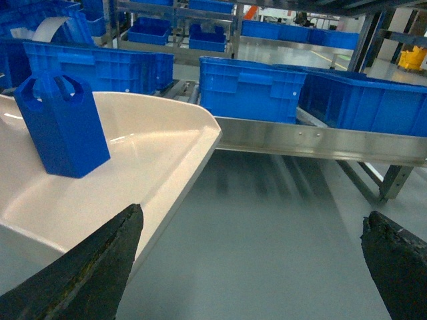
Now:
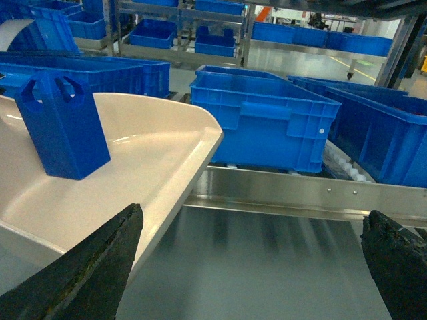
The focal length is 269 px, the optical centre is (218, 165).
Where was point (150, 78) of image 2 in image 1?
[161, 64]
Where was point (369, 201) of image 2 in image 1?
[328, 142]
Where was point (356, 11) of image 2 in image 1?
[327, 10]
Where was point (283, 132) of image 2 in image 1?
[267, 94]
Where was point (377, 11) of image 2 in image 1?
[344, 10]
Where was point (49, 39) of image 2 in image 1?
[73, 33]
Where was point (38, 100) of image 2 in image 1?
moved
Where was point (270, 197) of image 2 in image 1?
[259, 139]
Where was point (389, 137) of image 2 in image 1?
[342, 97]
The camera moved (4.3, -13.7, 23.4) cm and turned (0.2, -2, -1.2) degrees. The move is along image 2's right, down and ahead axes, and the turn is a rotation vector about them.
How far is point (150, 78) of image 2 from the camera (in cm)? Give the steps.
In image 1: (161, 64)
Lens distortion: small
Corrected for the turn = (161, 64) rotated by (-0.2, 2, 1.2) degrees = (173, 65)
Parallax in x = 173 - 150 = 23 px
Pixels from centre = 173 - 218 = -45 px
Depth = (focal length * move right - pixels from centre * move ahead) / parallax = (269 * 4.3 - (-45) * 23.4) / 23 = (1156.7 - (-1053)) / 23 = 2209.7 / 23 = 96.1 cm
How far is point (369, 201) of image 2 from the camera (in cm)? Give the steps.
In image 1: (328, 142)
Lens distortion: small
Corrected for the turn = (328, 142) rotated by (-0.2, 2, 1.2) degrees = (340, 145)
Parallax in y = 145 - 201 = -56 px
Pixels from centre = 145 - 165 = -20 px
Depth = (focal length * move down - pixels from centre * move ahead) / parallax = (269 * (-13.7) - (-20) * 23.4) / (-56) = (-3685.3 - (-468)) / (-56) = -3217.3 / (-56) = 57.5 cm
